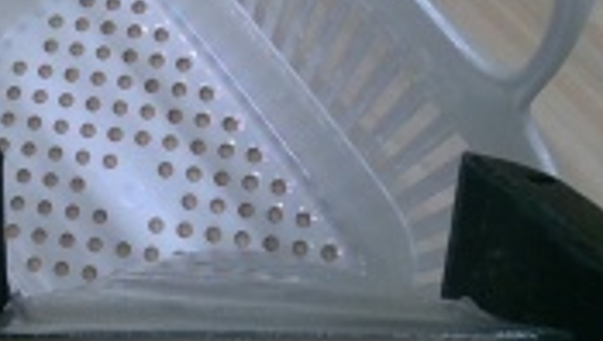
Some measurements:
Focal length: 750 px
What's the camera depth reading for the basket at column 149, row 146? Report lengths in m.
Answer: 0.224
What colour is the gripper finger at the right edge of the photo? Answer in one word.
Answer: Black
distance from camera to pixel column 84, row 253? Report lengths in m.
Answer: 0.215
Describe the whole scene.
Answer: A pale, translucent plastic basket with a handle rests on a light wood-like surface, seen from close above. Its base is dotted with round holes and its side has long slots. Dark parts of a gripper show at the edges of the picture.
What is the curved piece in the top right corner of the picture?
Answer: It is the handle of a plastic basket.
